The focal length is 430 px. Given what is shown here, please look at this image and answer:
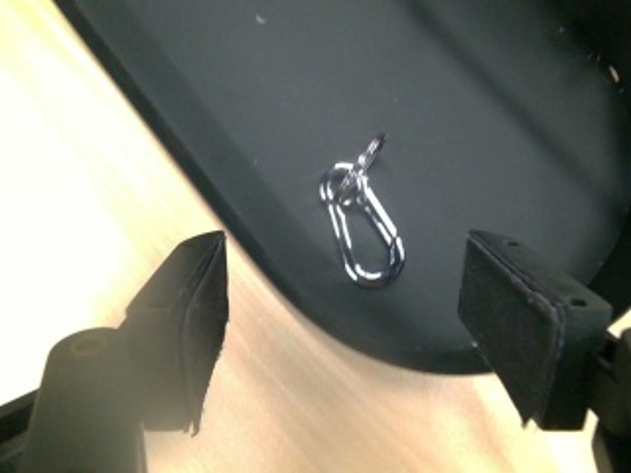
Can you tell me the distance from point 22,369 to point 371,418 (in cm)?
14.3

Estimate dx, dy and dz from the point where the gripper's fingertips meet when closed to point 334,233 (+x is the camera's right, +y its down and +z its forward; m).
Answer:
(0.001, -0.010, 0.057)

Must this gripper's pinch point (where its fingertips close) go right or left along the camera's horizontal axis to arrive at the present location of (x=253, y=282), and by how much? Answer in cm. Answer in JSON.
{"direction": "left", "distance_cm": 3.1}

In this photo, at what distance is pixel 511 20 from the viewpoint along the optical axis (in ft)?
0.559

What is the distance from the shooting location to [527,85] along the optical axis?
0.555 ft

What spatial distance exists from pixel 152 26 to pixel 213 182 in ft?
0.236

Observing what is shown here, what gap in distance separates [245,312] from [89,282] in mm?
66

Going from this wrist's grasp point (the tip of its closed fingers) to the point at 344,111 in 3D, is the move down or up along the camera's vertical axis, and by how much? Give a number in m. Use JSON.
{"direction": "up", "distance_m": 0.059}

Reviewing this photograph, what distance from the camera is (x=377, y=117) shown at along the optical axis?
171 mm

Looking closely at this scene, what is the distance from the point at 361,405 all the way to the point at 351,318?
0.033m

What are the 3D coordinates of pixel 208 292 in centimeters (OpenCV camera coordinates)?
(-2.2, 1.1, 8.6)

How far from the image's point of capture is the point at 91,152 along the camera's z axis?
175mm

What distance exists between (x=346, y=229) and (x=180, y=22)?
11.1cm

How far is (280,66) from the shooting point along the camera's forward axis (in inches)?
6.86

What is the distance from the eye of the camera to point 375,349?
0.528 ft

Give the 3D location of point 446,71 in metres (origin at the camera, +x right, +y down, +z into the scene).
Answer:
(0.052, -0.066, 0.171)

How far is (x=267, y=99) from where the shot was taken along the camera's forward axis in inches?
6.84

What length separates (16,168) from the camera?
0.578 ft

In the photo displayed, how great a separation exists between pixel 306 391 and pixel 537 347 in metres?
0.108

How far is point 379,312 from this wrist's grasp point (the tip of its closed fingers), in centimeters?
6.1

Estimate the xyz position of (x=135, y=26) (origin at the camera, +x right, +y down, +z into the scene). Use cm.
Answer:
(-7.6, -8.9, 17.8)

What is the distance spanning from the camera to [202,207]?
17.2cm
